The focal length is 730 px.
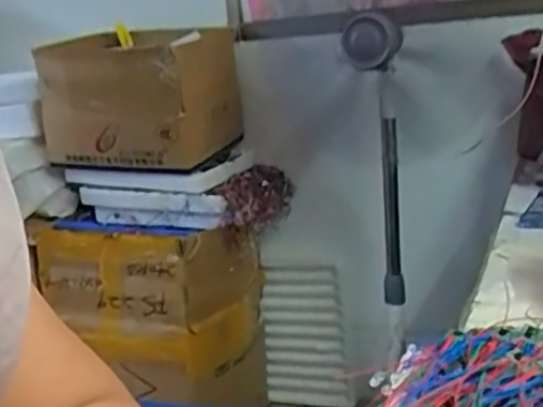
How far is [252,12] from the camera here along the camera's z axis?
1.771 metres

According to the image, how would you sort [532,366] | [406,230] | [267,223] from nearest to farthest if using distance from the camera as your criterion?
[532,366] → [406,230] → [267,223]

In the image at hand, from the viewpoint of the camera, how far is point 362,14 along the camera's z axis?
1436 mm

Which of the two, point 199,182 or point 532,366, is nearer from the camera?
point 532,366

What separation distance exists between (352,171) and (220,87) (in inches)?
16.00

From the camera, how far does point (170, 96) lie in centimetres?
147.6

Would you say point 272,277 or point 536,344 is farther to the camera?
point 272,277

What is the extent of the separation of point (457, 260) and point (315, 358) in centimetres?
57.2

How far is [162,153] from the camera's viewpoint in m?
1.515

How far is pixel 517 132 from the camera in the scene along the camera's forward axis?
1621 millimetres

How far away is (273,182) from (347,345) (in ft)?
1.420

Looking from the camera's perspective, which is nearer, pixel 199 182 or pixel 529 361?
pixel 529 361

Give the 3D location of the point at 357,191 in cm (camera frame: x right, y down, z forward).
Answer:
(17.9, -2.6, 152.7)

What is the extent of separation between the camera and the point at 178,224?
1528mm

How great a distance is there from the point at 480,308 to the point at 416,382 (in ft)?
0.958

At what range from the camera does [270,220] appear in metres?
1.655

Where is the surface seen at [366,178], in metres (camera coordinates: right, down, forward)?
(0.194, -0.051, 1.492)

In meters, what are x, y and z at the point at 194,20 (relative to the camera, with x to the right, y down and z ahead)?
(-0.183, -0.433, 1.719)

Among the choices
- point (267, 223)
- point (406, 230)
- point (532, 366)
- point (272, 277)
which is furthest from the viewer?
point (272, 277)

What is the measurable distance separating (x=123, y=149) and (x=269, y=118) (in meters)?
0.357

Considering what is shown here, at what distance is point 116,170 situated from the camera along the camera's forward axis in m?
1.608

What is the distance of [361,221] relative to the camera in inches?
60.24

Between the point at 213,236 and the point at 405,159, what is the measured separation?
17.49 inches
